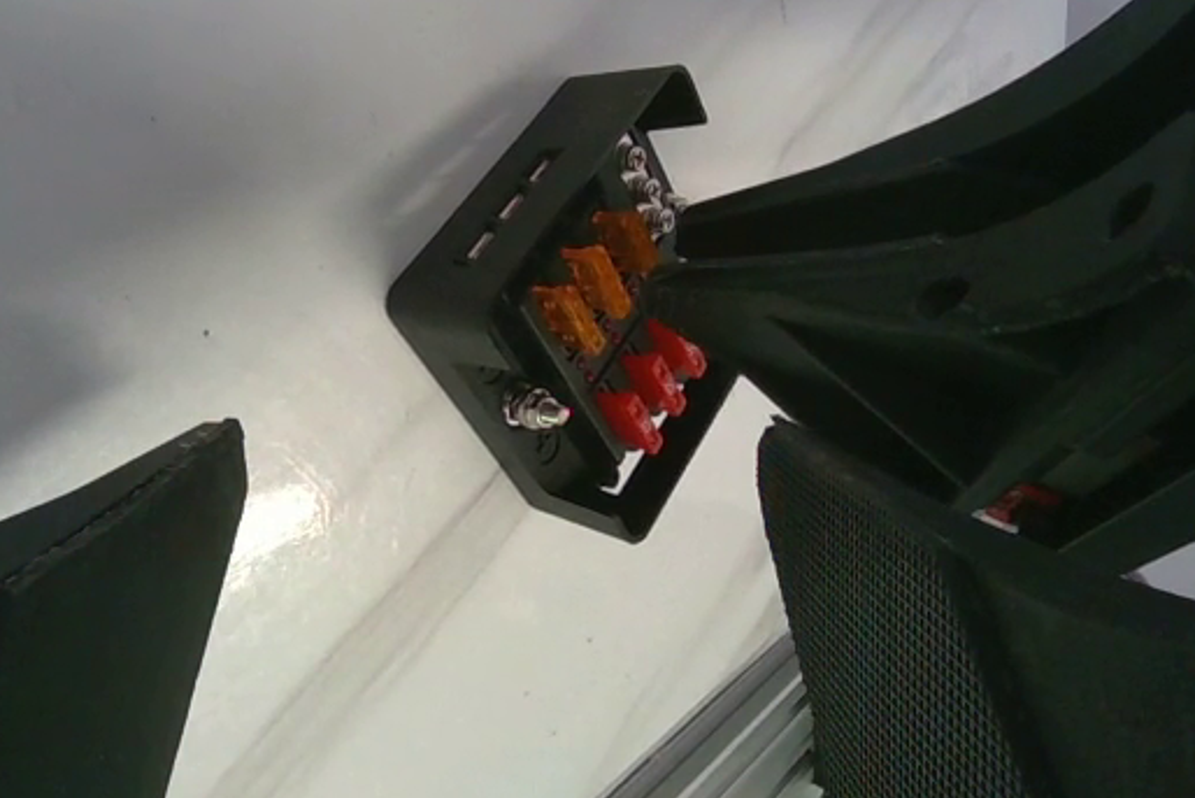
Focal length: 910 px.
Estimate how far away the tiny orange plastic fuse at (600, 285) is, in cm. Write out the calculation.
Physical size ≈ 1.7 cm
Edges: (581, 248), (618, 318)
Size in pixels = √((618 − 581)² + (318 − 248)²) = 79 px
Depth = focal length × physical size / size in pixels = 910 × 1.7 / 79 = 19.6 cm
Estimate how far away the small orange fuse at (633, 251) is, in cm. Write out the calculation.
Physical size ≈ 1.5 cm
Edges: (614, 212), (644, 273)
Size in pixels = √((644 − 614)² + (273 − 212)²) = 68 px
Depth = focal length × physical size / size in pixels = 910 × 1.5 / 68 = 20.1 cm
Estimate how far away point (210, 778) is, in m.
0.185
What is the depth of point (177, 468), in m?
0.122
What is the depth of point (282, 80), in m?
0.177
